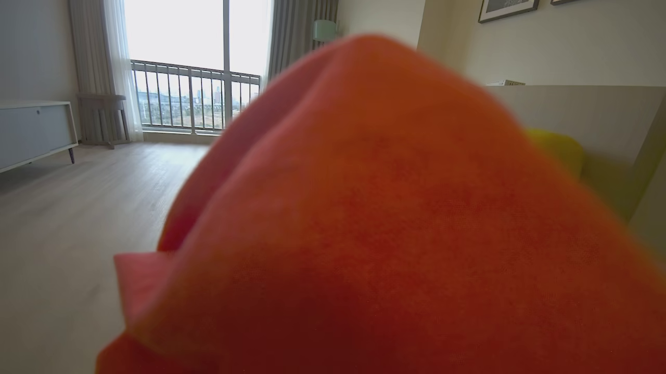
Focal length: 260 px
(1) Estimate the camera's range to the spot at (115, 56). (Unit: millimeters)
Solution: Somewhere near 2802mm.
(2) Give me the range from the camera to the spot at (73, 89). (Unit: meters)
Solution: Close to 2.599m.
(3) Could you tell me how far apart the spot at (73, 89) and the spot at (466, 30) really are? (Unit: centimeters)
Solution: Looks like 385.8cm.
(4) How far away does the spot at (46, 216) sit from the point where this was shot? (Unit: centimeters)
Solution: Its depth is about 126.5cm.
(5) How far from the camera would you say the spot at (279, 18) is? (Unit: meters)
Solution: Its depth is about 3.275m.
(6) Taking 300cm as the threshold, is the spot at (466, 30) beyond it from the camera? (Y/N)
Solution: N
